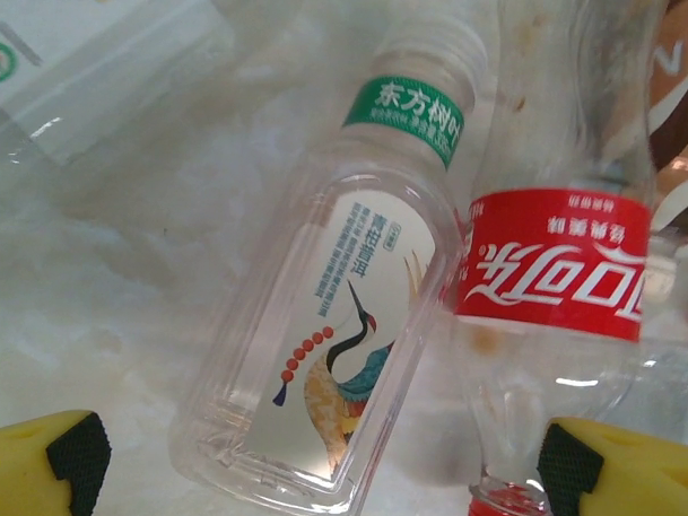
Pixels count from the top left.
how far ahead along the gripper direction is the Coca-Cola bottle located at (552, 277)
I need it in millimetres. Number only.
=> 62
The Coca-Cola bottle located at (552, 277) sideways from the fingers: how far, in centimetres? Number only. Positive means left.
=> -7.6
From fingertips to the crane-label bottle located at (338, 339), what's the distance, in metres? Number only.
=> 0.031
